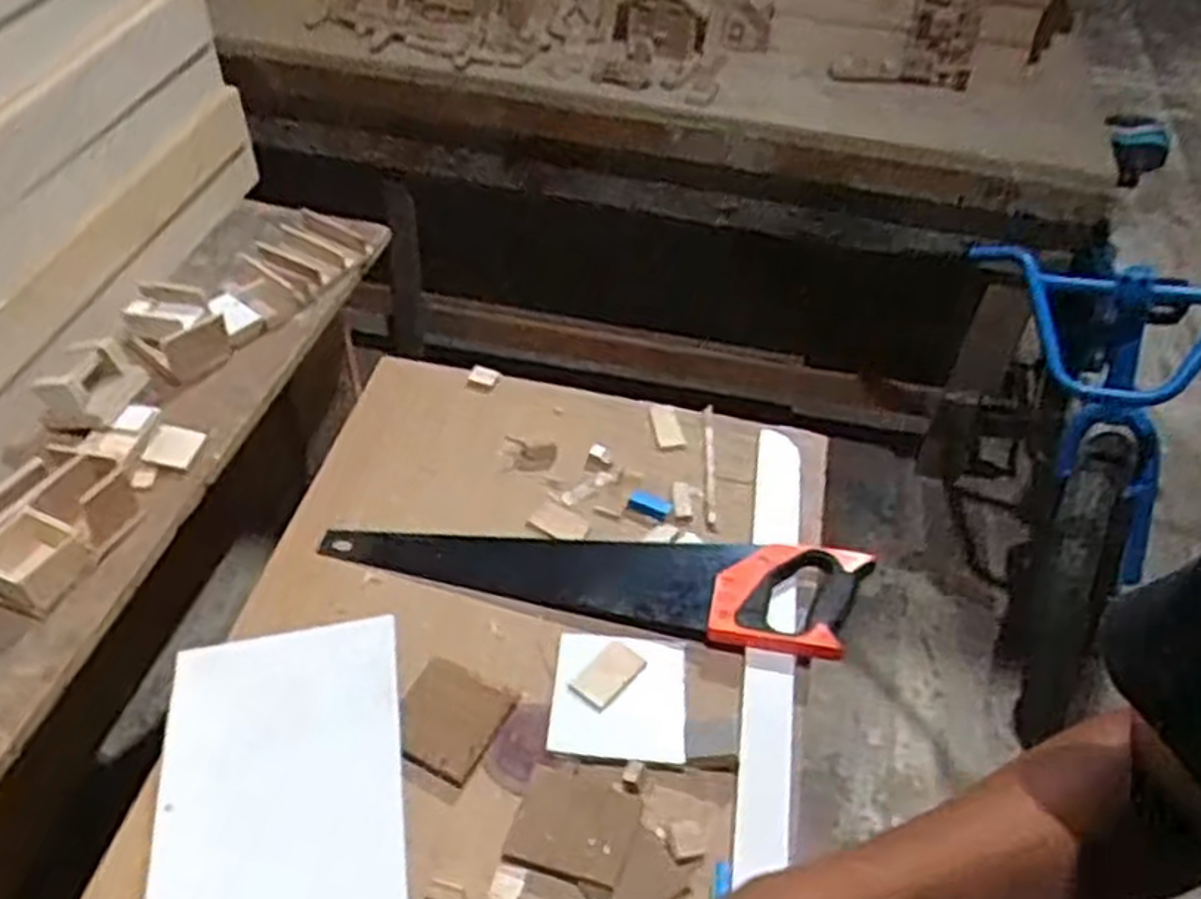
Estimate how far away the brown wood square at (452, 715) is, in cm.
83.7
